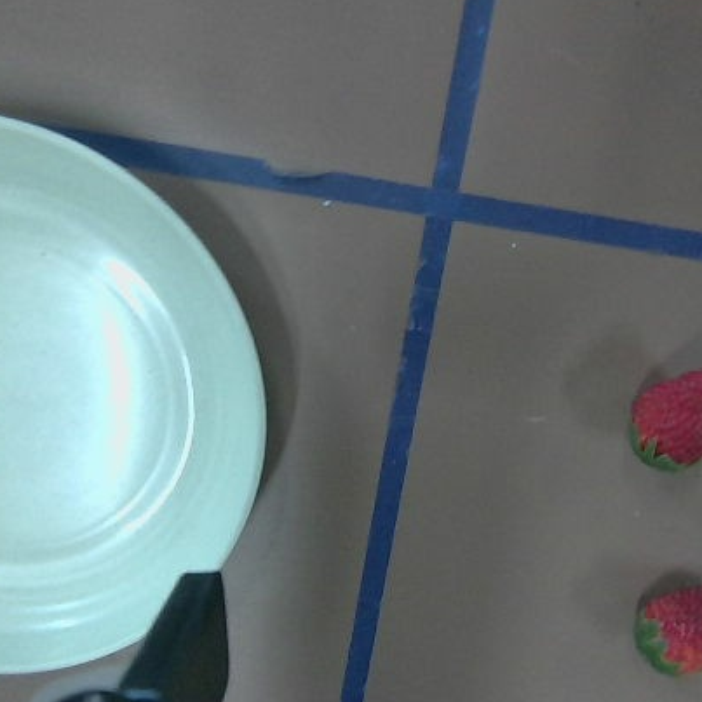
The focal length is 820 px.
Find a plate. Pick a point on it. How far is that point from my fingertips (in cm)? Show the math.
Where the fingertips would meet: at (468, 591), depth ≈ 15.9 cm
Plate: at (53, 387), depth ≈ 29.2 cm
Ahead = object depth - fingertip depth = 29.2 - 15.9 = 13.3 cm
Right of the fingertips ≈ -13.9 cm
Down from the fingertips ≈ -4.1 cm
Total distance = √(ahead² + right² + down²) = √(13.3² + (-13.9)² + (-4.1)²) = 19.7 cm
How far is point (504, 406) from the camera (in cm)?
30.6
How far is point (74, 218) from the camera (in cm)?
27.1
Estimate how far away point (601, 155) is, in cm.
28.2
